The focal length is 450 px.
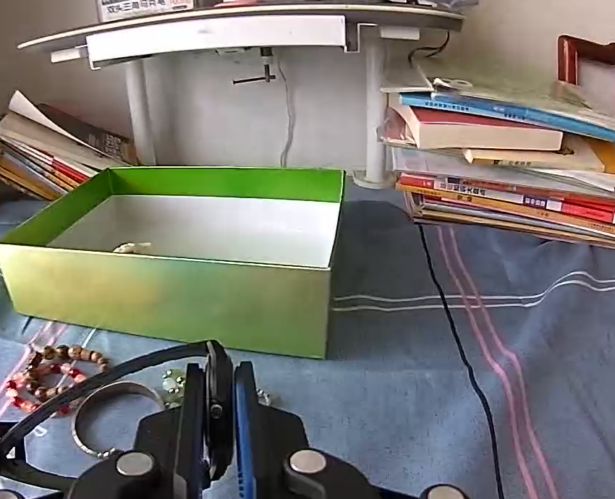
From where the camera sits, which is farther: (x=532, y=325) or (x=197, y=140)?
(x=197, y=140)

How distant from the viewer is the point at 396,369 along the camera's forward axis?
29.8cm

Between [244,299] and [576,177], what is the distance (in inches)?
15.00

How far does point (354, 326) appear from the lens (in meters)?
0.34

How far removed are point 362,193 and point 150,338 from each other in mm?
373

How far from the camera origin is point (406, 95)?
43.3 centimetres

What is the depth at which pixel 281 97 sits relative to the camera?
662 millimetres

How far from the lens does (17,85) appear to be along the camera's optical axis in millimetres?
638

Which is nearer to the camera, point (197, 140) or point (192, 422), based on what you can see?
point (192, 422)

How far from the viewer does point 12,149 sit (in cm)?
53.8

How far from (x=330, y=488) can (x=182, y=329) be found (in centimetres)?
26.1

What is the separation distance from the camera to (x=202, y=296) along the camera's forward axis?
11.55 inches

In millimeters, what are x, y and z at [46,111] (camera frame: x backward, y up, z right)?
(-637, 242, -432)

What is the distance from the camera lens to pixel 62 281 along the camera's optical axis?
30.7cm

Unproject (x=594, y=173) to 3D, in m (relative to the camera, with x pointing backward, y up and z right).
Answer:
(-0.422, 0.085, 0.328)

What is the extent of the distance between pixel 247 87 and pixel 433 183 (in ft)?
1.08

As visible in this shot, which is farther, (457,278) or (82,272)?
(457,278)

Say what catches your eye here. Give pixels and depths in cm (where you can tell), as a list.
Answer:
- black watch (218, 416)
- small white shelf (228, 29): 35.7 cm
- bead bracelets (55, 376)
